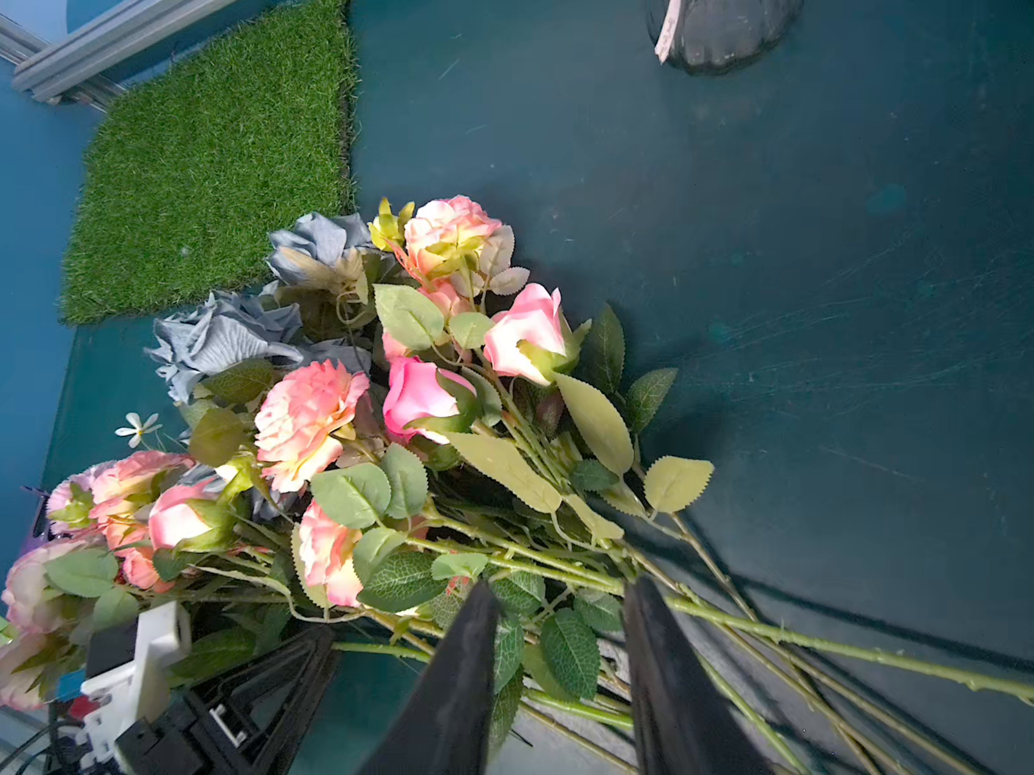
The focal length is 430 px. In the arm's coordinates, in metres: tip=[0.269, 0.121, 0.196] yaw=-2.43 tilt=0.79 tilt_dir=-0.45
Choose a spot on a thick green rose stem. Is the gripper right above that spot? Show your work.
Thick green rose stem: at (976, 682)
Going straight down, the gripper lands at: (673, 533)
Error right in the picture: about 0.133 m
Error up in the picture: about -0.058 m
Picture right, in the arm's axes = (cos(yaw), sin(yaw)) = (cos(-2.43), sin(-2.43)) = (-0.757, -0.653)
Picture up, in the arm's axes = (-sin(yaw), cos(yaw)) = (0.653, -0.757)
Move = error right * picture right + error up * picture up = 0.133 * (-0.757, -0.653) + (-0.058) * (0.653, -0.757) = (-0.139, -0.043) m
New position = tip + move = (0.269, 0.121) + (-0.139, -0.043) = (0.130, 0.078) m
Length of the move = sqrt((-0.139)^2 + (-0.043)^2) = 0.145 m
Lined up (within 0.02 m)? 0.145 >= 0.02, so no
